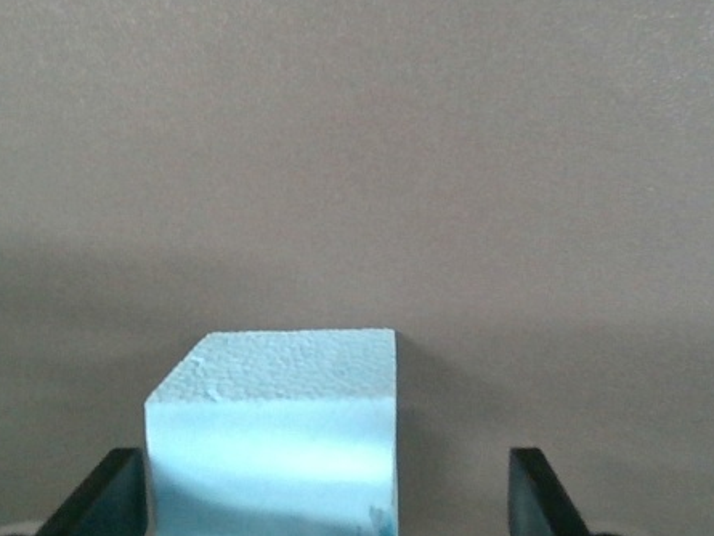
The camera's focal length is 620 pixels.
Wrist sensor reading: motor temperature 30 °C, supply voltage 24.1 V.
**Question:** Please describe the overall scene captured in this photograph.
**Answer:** A light blue block with a rough, foam-like top rests on a plain greyish-brown surface. Two dark gripper fingers are visible at the lower edge of the view, one on either side of the block. Soft shadows fall across the surface, and the rest of it appears empty.

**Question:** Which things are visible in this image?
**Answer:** A light blue block, two dark gripper fingers and a plain surface are visible.

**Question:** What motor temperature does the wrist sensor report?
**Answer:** The reported motor temperature is 30 °C.

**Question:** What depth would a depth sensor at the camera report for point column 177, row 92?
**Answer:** Around 18.2 centimetres.

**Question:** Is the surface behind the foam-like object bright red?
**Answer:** No, it is greyish-brown.

